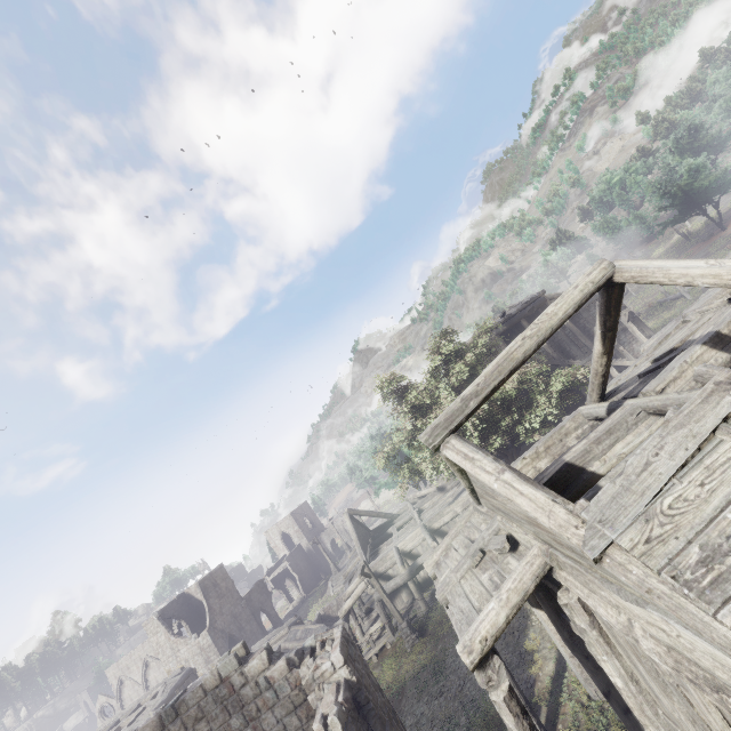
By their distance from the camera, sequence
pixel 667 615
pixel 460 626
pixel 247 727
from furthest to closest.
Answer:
1. pixel 247 727
2. pixel 460 626
3. pixel 667 615

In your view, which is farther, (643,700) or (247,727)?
(247,727)

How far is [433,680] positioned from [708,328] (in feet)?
56.3

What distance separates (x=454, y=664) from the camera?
51.9 ft

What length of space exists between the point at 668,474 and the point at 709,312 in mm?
10308

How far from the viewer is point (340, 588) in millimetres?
40312

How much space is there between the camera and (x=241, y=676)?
33.2ft

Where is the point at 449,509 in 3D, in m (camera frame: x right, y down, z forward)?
(5.51, 9.48, 23.97)

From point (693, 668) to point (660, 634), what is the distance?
35 cm

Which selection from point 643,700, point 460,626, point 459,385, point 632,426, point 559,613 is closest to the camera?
point 643,700

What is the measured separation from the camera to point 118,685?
4025 cm

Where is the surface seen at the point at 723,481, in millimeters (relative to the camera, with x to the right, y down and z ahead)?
(3701, 1198, 3777)

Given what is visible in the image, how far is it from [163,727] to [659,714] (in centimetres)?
1176

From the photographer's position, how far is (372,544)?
28188 mm

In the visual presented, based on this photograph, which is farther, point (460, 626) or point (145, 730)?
point (145, 730)

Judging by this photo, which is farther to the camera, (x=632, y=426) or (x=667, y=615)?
(x=632, y=426)

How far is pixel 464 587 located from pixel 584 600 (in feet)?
9.77

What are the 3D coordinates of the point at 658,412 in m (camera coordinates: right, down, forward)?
(6.78, 1.10, 8.45)

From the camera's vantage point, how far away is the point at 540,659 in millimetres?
12469

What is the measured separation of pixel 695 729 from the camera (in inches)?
184

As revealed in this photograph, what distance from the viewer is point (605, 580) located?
475 cm

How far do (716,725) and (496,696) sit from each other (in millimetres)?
3306

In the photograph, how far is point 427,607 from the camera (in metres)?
20.8
